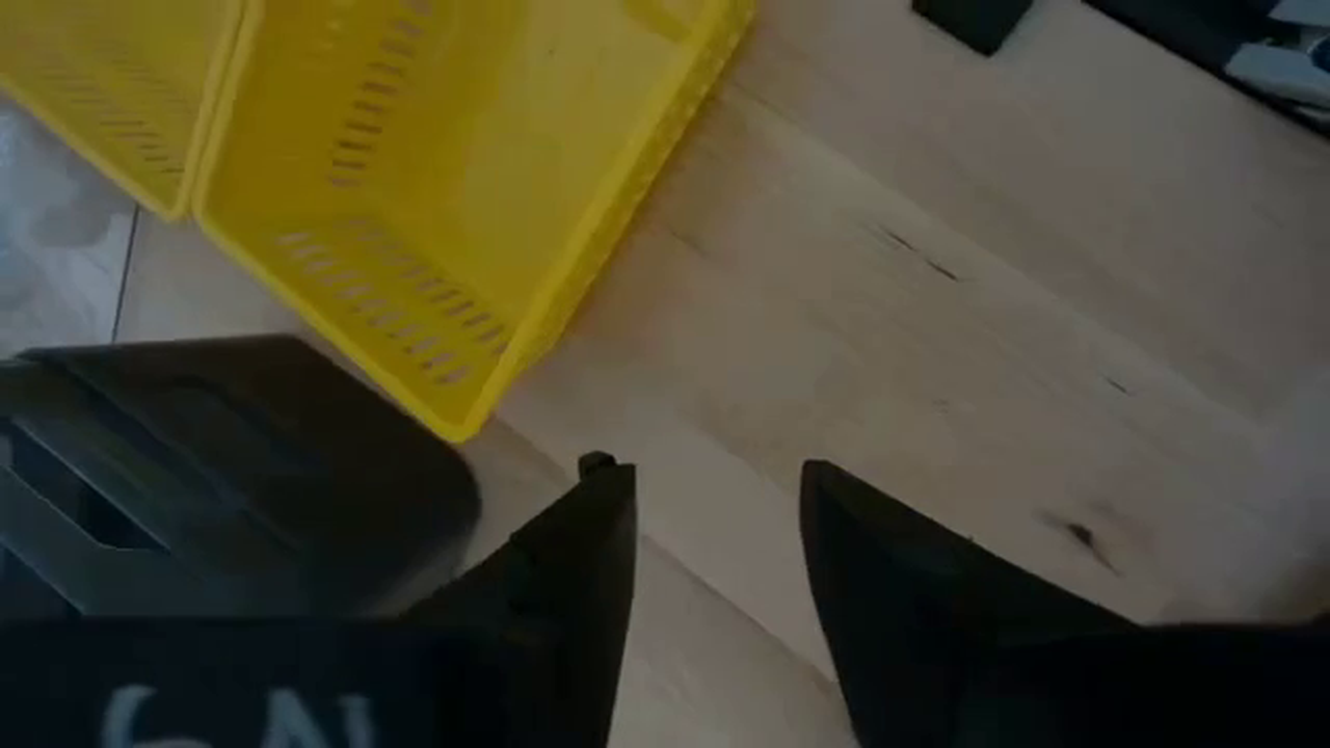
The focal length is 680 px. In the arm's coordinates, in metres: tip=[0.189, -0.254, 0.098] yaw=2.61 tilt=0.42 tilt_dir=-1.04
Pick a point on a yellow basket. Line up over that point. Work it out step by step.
Yellow basket: pixel (445, 134)
Spot straight below the gripper: (830, 393)
Error right in the picture ≈ -0.129 m
Error up in the picture ≈ 0.085 m
Picture right, in the arm's axes = (cos(yaw), sin(yaw)) = (cos(2.61), sin(2.61)) = (-0.862, 0.507)
Picture up, in the arm's axes = (-sin(yaw), cos(yaw)) = (-0.507, -0.862)
Move = error right × picture right + error up × picture up = -0.129 × (-0.862, 0.507) + 0.085 × (-0.507, -0.862) = (0.068, -0.139) m
Target = tip + move = (0.189, -0.254) + (0.068, -0.139) = (0.257, -0.393) m
Length of the move = √(0.068² + (-0.139)²) = 0.155 m
Lined up before the move (within 0.02 m)? 0.155 ≥ 0.02, so no
